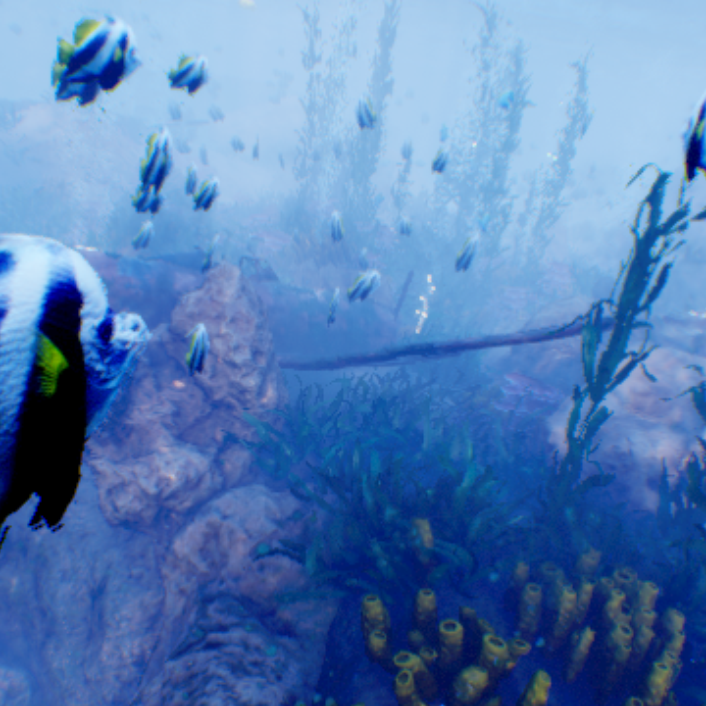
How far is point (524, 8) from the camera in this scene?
134ft

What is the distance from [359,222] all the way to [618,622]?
1808 cm

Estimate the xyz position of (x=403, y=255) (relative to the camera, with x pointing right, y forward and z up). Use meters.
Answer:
(1.56, 20.53, 2.97)

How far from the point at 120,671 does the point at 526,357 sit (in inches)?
346

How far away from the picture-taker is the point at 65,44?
3.84m

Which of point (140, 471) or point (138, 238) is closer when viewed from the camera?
point (140, 471)

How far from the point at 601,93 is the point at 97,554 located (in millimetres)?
80898

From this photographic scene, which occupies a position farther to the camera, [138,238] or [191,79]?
[138,238]

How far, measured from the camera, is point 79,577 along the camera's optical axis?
8.01 metres

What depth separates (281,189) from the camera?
124 feet

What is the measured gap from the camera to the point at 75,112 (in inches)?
967

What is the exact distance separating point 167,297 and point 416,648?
7326mm

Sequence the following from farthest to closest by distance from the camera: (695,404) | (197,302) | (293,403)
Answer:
(293,403) → (197,302) → (695,404)

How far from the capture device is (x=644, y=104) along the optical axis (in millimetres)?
80158

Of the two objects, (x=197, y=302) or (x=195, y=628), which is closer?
(x=195, y=628)

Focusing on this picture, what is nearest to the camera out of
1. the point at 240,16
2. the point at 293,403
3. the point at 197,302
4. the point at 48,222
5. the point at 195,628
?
the point at 195,628

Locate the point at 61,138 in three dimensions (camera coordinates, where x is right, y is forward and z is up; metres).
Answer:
(-10.65, 23.30, 7.67)

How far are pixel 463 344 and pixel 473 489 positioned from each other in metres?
2.23

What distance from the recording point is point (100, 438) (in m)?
7.95

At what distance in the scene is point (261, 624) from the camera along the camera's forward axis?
5.70 metres

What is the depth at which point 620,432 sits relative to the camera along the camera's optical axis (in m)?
8.44

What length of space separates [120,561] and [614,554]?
5.92 metres

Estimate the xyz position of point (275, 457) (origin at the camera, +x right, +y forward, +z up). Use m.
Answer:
(-1.06, 8.39, -1.47)
